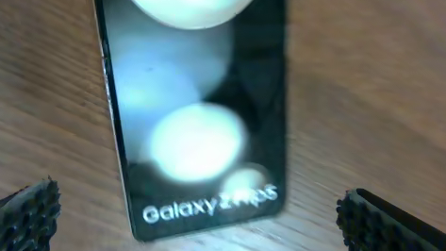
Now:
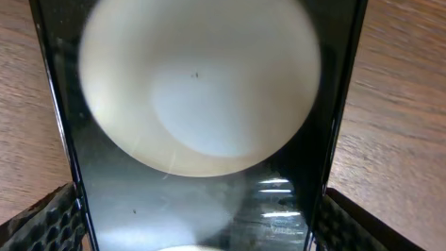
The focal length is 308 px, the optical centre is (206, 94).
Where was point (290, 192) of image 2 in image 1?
moved
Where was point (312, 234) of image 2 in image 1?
moved
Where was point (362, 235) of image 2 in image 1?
on the gripper
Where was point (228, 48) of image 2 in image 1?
out of view
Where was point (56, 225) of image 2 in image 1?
on the gripper
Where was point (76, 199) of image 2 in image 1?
on the gripper
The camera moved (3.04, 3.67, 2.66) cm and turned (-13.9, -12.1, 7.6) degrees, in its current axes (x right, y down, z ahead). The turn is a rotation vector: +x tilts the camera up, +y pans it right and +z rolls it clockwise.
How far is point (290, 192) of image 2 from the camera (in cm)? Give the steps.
Match in image 1: it moved, so can't triangulate
Depth ~ 8.9 cm
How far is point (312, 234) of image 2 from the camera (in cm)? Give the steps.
Match in image 1: it moved, so can't triangulate
Depth ~ 9.6 cm
